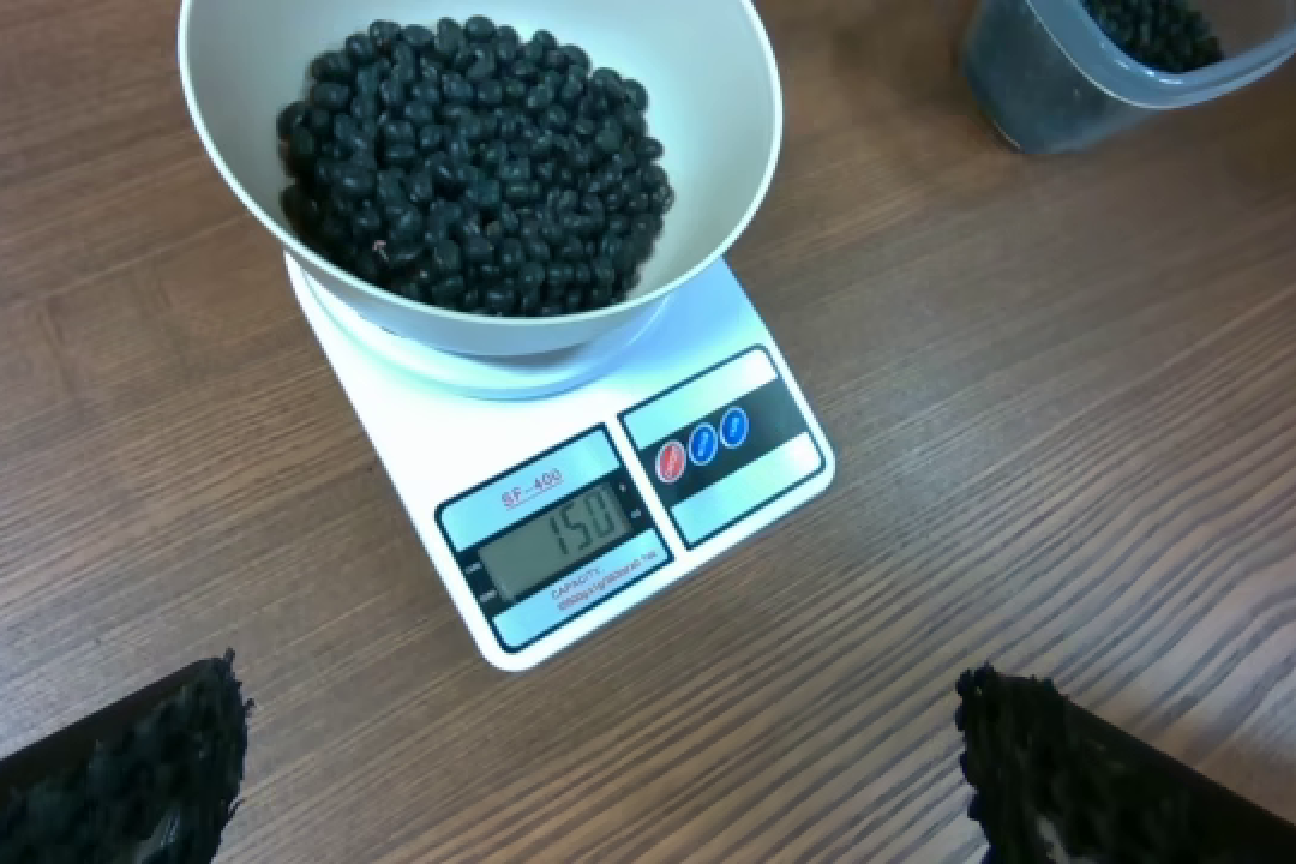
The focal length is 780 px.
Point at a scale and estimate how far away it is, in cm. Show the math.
Position in the image: (598, 459)
Edges: (389, 475), (741, 288)
Size in the image = sqrt((741 - 389)^2 + (475 - 288)^2) = 399 px
Physical size: about 15.0 cm
Distance from the camera = focal length * physical size / size in the image = 780 * 15.0 / 399 = 29.3 cm
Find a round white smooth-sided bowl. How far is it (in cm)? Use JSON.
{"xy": [687, 46], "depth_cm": 26.9}
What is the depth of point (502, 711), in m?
0.266
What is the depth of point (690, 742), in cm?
27.7
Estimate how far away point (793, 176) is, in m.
0.358
